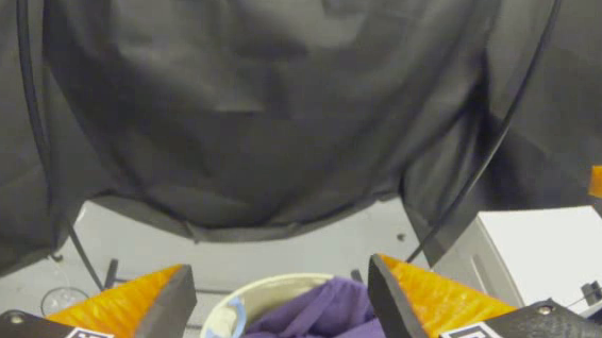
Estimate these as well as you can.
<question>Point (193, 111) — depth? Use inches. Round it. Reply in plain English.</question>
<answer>The z-distance from the camera to point (193, 111) is 42 in.</answer>
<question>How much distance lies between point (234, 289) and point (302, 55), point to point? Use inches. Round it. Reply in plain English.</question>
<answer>Point (234, 289) and point (302, 55) are 35 in apart.</answer>
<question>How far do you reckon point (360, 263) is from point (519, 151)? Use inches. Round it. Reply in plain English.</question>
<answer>In the real scene, point (360, 263) and point (519, 151) are separated by 30 in, point to point.</answer>
